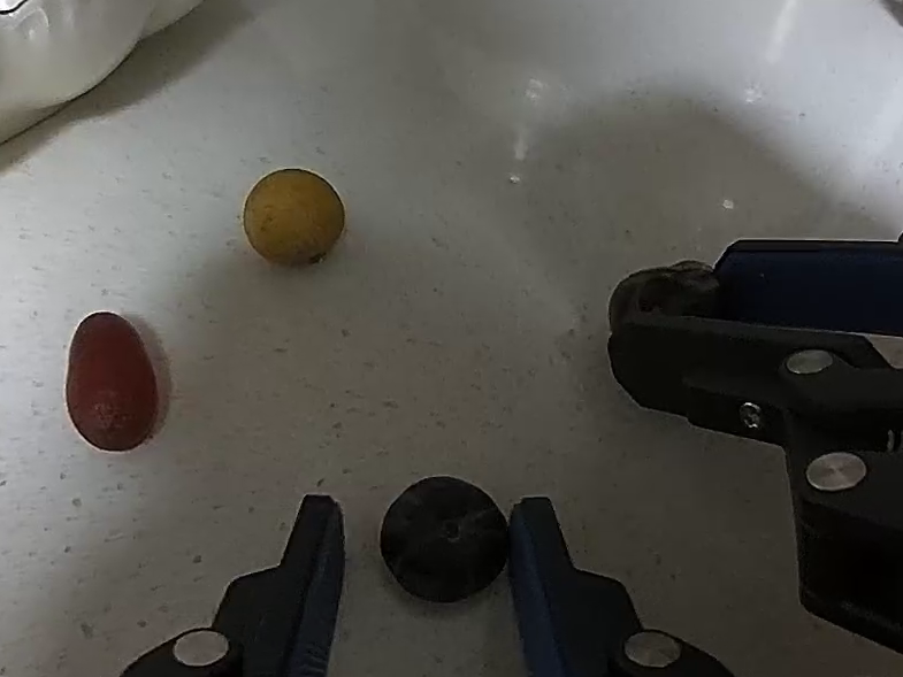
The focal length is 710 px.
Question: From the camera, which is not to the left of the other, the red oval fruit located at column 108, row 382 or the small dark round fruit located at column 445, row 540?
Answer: the small dark round fruit

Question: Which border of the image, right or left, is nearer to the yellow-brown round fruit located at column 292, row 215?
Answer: left

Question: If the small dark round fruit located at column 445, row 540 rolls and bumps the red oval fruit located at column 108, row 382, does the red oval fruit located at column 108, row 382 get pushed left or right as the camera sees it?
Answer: left

